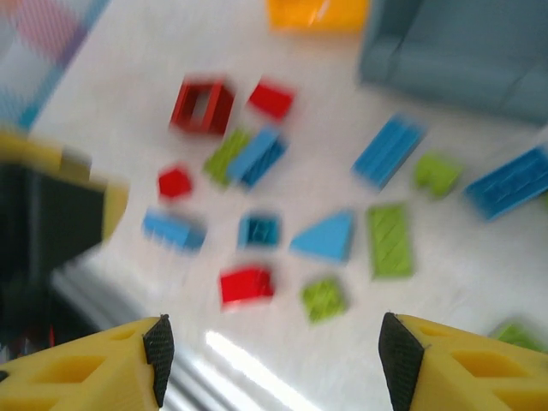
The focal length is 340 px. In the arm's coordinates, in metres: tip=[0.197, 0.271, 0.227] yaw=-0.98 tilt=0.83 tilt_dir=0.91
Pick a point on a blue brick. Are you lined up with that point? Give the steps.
Blue brick: at (520, 180)
Going straight down, the gripper lands at: (359, 322)
Error right in the image ≈ 0.133 m
Error up in the image ≈ 0.102 m
Image right, in the arm's axes = (cos(yaw), sin(yaw)) = (cos(-0.98), sin(-0.98)) = (0.557, -0.830)
Image up, in the arm's axes = (-sin(yaw), cos(yaw)) = (0.830, 0.557)
Move = error right * image right + error up * image up = 0.133 * (0.557, -0.830) + 0.102 * (0.830, 0.557) = (0.159, -0.054) m
New position = tip + move = (0.197, 0.271) + (0.159, -0.054) = (0.356, 0.217) m
Distance to move = sqrt(0.159^2 + (-0.054)^2) = 0.168 m
Lined up (within 0.02 m)? 0.168 >= 0.02, so no
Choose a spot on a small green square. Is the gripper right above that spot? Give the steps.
Small green square: at (322, 297)
Going straight down, the gripper lands at: (359, 322)
Error right in the image ≈ -0.028 m
Error up in the image ≈ 0.021 m
Image right, in the arm's axes = (cos(yaw), sin(yaw)) = (cos(-0.98), sin(-0.98)) = (0.557, -0.830)
Image up, in the arm's axes = (-sin(yaw), cos(yaw)) = (0.830, 0.557)
Move = error right * image right + error up * image up = -0.028 * (0.557, -0.830) + 0.021 * (0.830, 0.557) = (0.002, 0.035) m
New position = tip + move = (0.197, 0.271) + (0.002, 0.035) = (0.199, 0.306) m
Distance to move = sqrt(0.002^2 + 0.035^2) = 0.035 m
Lined up (within 0.02 m)? 0.035 >= 0.02, so no
